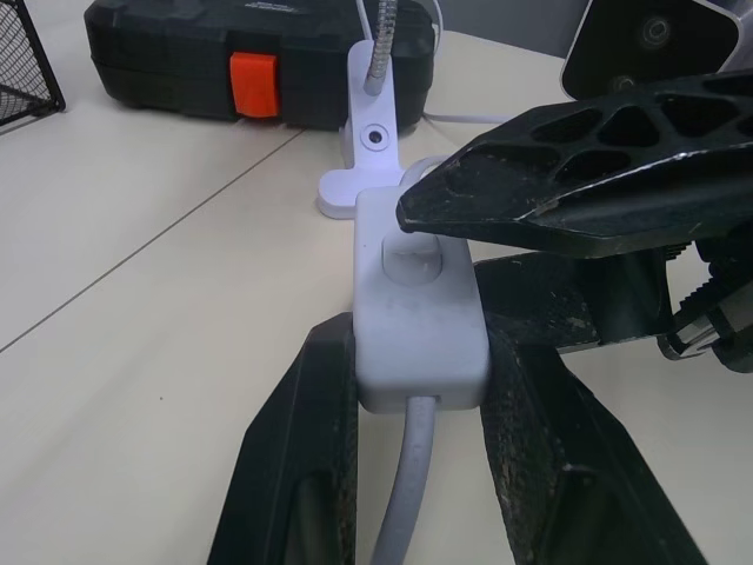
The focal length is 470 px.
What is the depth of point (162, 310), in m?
0.221
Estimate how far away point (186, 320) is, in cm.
21.8
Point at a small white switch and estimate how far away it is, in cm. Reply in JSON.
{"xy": [412, 256], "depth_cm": 8.7}
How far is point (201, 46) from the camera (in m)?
0.305
